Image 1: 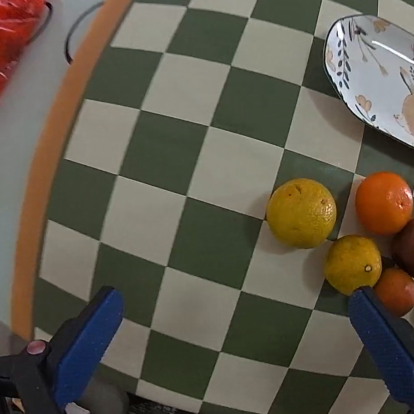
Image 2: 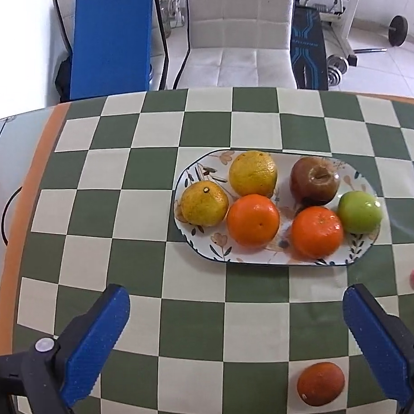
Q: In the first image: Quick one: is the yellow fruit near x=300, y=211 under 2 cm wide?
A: Nope.
